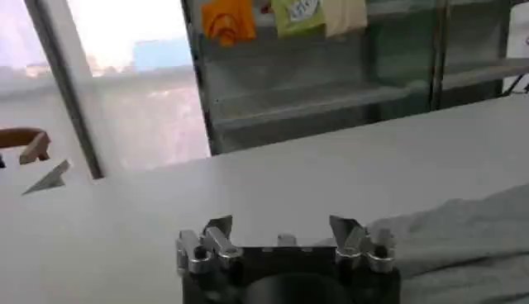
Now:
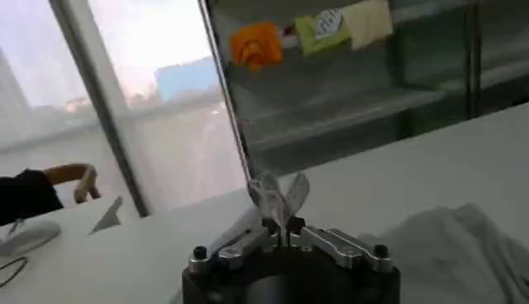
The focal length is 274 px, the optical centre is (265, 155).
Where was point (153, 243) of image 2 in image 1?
[90, 205]
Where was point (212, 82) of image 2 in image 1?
[184, 56]
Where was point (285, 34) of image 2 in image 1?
[262, 12]
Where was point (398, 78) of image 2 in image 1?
[370, 73]
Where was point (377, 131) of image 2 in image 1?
[345, 123]
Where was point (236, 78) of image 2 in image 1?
[208, 53]
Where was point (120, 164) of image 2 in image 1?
[78, 133]
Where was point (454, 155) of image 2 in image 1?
[401, 142]
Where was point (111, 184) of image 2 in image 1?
[67, 154]
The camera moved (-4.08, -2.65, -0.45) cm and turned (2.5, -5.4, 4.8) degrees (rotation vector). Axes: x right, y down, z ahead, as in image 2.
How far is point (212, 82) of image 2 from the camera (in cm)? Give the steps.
Match in image 1: (184, 56)
Lens distortion: small
With the camera's turn undone = (184, 56) rotated by (-2.5, 5.4, -4.8) degrees = (205, 77)
Shift in x = 205 - 212 = -7 px, too small to triangulate
Estimated depth ≈ 155.0 cm
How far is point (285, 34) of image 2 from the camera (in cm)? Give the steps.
Match in image 1: (262, 12)
Lens distortion: small
With the camera's turn undone = (262, 12) rotated by (-2.5, 5.4, -4.8) degrees = (276, 26)
Shift in x = 276 - 285 = -9 px, too small to triangulate
Estimated depth ≈ 112.0 cm
